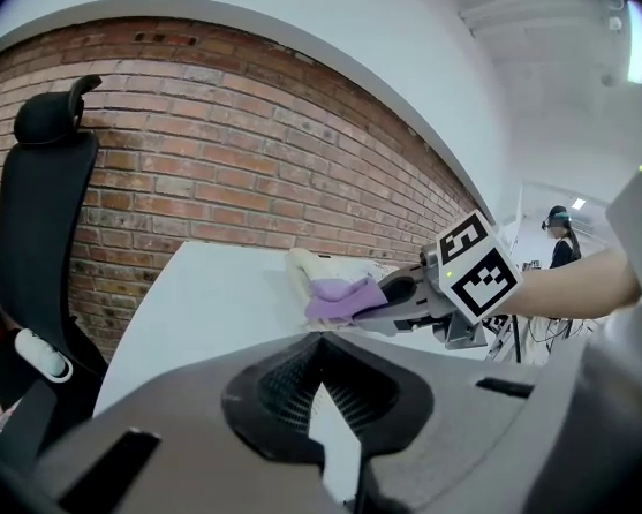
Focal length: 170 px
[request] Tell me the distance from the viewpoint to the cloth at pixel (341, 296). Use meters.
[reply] Depth: 0.234 m.
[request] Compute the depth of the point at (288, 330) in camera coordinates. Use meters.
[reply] Estimated at 0.265 m.
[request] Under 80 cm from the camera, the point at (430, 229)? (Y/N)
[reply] N.
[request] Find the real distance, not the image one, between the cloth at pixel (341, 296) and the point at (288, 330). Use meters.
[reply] Around 0.106 m, point to point.
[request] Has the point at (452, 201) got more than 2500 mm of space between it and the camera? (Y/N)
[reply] N.
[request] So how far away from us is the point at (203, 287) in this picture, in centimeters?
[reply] The camera is 29.3 cm from the point at (203, 287).
